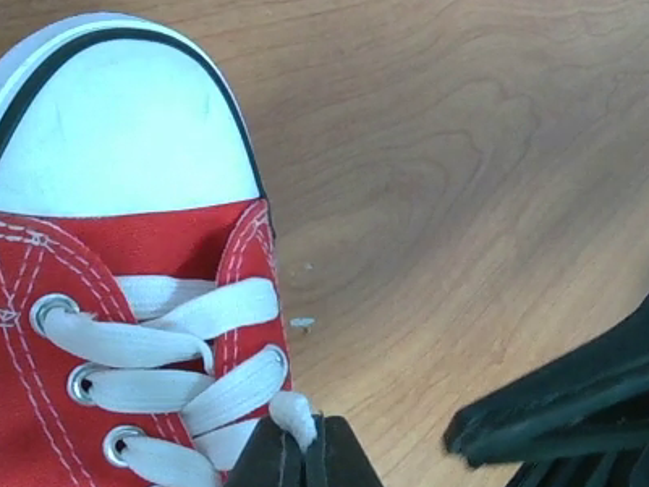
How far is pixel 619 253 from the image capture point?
376mm

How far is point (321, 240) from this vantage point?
228 mm

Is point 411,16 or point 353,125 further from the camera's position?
point 411,16

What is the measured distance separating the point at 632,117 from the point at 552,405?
0.356 meters

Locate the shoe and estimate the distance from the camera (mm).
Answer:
[31, 450], 129 mm

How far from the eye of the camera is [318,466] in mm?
78

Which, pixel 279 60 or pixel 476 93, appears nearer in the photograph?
pixel 279 60

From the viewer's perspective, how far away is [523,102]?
1.076ft

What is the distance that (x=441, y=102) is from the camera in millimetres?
283

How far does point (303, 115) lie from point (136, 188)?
10.3cm

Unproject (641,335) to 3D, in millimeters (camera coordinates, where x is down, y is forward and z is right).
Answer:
(16, 113, 56)

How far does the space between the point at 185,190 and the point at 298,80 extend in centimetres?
10.0

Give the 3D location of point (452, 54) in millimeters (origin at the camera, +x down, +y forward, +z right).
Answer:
(-88, 293, 59)

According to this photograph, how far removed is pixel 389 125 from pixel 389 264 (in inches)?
2.26

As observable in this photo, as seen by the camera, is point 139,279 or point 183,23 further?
point 183,23

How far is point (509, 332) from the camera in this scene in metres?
0.295

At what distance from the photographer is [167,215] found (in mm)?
142

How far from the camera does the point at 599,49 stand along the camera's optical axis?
39.4 centimetres
